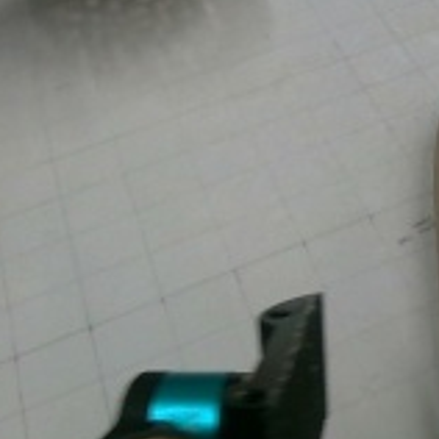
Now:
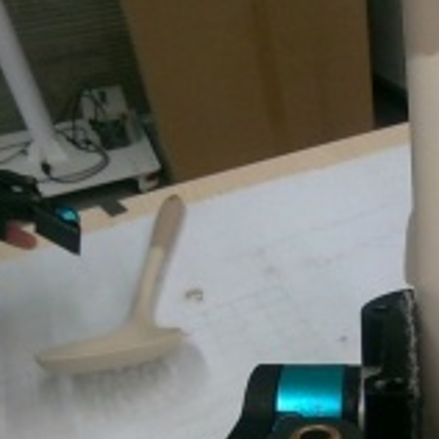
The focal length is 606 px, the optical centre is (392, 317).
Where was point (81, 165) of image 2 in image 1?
out of view
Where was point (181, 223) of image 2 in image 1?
out of view
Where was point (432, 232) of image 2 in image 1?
moved
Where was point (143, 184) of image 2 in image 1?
out of view
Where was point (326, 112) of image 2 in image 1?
out of view
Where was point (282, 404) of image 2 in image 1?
on the gripper
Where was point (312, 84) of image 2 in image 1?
out of view
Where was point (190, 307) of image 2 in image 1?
out of view
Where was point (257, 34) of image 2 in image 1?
out of view
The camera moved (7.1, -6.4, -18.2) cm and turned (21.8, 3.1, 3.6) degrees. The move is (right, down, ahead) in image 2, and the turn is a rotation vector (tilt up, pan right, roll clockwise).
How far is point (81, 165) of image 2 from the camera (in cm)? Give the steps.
In image 1: out of view, so can't triangulate
Depth ~ 209.4 cm
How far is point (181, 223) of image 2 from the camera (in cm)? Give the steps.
In image 1: out of view, so can't triangulate
Depth ~ 64.8 cm
